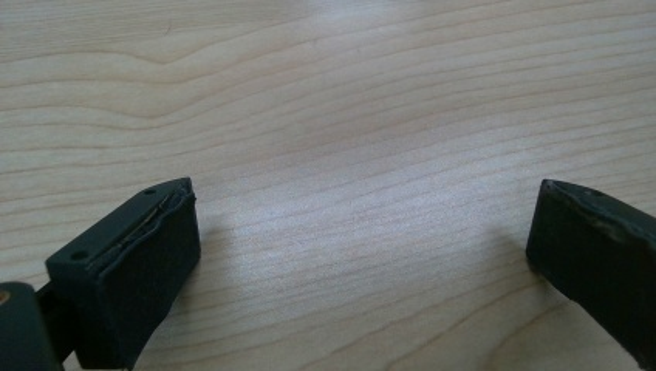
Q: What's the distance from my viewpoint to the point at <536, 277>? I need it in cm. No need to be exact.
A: about 12 centimetres
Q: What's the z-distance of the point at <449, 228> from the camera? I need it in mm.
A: about 128 millimetres
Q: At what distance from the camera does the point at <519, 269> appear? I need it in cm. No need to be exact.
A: about 12 centimetres
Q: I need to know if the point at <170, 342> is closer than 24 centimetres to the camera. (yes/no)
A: yes
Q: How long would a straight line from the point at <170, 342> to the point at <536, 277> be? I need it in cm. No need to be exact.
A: about 13 centimetres
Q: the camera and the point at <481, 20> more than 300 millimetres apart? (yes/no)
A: no
